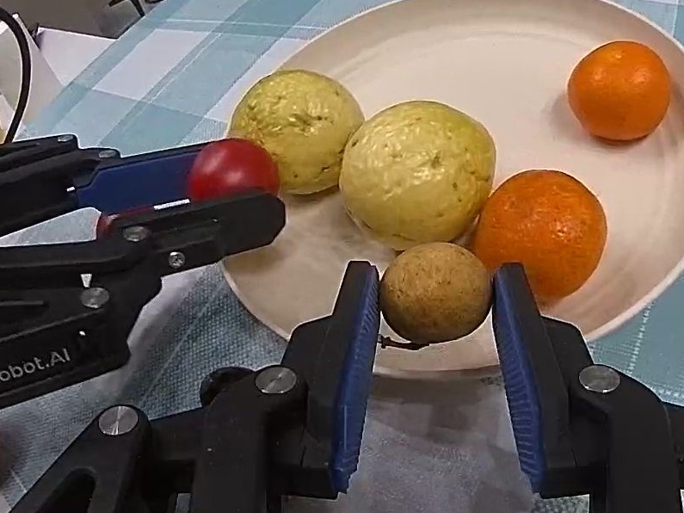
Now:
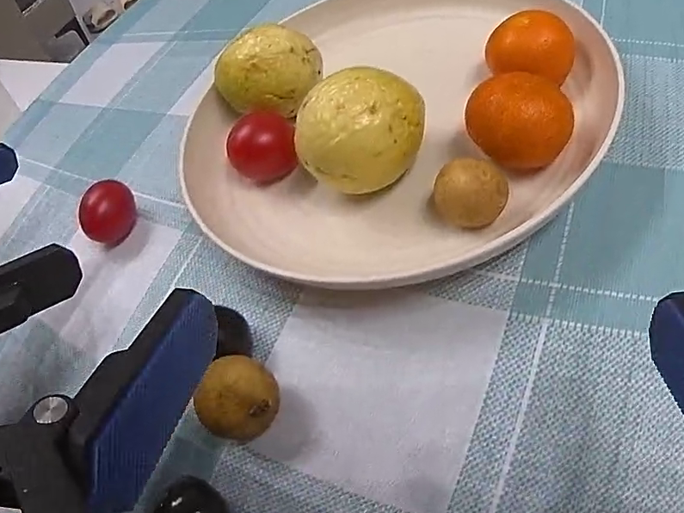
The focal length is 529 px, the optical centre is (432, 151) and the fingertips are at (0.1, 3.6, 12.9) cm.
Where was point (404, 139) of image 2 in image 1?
[471, 196]
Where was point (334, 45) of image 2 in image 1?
[397, 56]
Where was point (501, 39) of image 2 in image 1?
[588, 75]
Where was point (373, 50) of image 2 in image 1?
[439, 68]
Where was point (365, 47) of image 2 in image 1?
[429, 63]
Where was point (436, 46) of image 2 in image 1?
[511, 70]
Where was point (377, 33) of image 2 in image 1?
[446, 46]
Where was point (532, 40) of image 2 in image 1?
[624, 80]
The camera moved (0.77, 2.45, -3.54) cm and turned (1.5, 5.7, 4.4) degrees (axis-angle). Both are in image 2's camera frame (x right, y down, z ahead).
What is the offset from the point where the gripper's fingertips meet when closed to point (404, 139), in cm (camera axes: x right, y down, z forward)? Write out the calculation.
Same point in image 1: (471, 196)
Lens distortion: small
Corrected for the turn = (471, 196) rotated by (-1.5, -5.7, -4.4) degrees = (422, 209)
Disparity in y = 209 - 139 = 70 px
Pixels from centre = 209 - 151 = 58 px
Depth = (focal length * move down - pixels from centre * move ahead) / disparity = (529 * 2.45 - 58 * (-3.54)) / 70 = (1296.05 - (-205.32)) / 70 = 1501.37 / 70 = 21.4 cm
Right of the camera = (x - centre x) * depth / focal length = (404 - 432) * 21.4 / 529 = -1.1 cm
Down from the camera = (y - centre y) * depth / focal length = (139 - 151) * 21.4 / 529 = -0.5 cm
From the fingertips = (right, down, depth) - fingertips = (-1.1, -0.5, 21.4) - (0.1, 3.6, 12.9) = (-1.2, -4.1, 8.5) cm
If I closed now, would that point be between the fingertips? no
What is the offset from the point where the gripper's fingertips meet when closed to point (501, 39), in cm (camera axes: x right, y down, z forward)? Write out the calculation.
Same point in image 1: (588, 75)
Lens distortion: small
Corrected for the turn = (588, 75) rotated by (-1.5, -5.7, -4.4) degrees = (526, 81)
Disparity in y = 81 - 39 = 42 px
Pixels from centre = 81 - 151 = -70 px
Depth = (focal length * move down - pixels from centre * move ahead) / disparity = (529 * 2.45 - (-70) * (-3.54)) / 42 = (1296.05 - 247.8) / 42 = 1048.25 / 42 = 25.0 cm
Right of the camera = (x - centre x) * depth / focal length = (501 - 432) * 25.0 / 529 = 3.3 cm
Down from the camera = (y - centre y) * depth / focal length = (39 - 151) * 25.0 / 529 = -5.3 cm
From the fingertips = (right, down, depth) - fingertips = (3.3, -5.3, 25.0) - (0.1, 3.6, 12.9) = (3.2, -8.9, 12.1) cm
If I closed now, would that point be between the fingertips? no
